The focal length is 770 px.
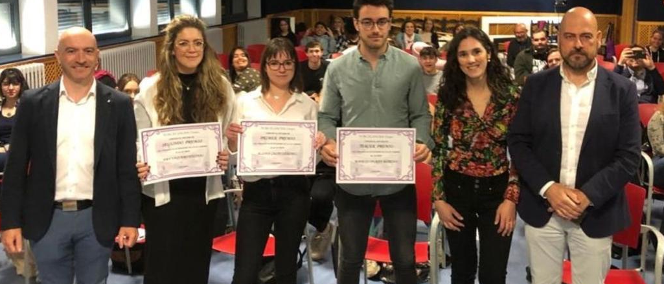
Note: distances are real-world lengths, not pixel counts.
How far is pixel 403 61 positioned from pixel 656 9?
1263 cm

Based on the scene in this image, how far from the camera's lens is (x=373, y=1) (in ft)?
10.2

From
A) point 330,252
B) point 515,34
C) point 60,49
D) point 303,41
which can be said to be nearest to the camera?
point 60,49

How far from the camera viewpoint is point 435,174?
3222 mm

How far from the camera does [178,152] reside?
313 cm

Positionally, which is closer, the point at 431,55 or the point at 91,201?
the point at 91,201

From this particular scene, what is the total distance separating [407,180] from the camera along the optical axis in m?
3.21

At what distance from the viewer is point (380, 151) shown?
126 inches

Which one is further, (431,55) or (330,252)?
(431,55)

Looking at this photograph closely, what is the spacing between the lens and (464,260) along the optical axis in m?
3.25

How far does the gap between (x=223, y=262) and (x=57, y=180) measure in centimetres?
217

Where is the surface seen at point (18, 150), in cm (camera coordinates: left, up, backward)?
(118, -3, -294)

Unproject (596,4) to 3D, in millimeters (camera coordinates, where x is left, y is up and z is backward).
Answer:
(-5871, 3057, -16848)

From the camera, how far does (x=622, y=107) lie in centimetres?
296

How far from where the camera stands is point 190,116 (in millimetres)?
3189

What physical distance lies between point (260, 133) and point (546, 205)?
1214mm

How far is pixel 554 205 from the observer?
117 inches

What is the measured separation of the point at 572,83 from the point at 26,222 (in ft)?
7.14

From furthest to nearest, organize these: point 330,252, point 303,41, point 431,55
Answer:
point 303,41, point 431,55, point 330,252

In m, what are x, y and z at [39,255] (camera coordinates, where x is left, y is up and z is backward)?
(1.12, -0.44, -3.00)

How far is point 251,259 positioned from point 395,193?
2.21 feet

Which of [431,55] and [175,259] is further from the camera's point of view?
[431,55]

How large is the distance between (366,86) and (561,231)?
3.25 feet
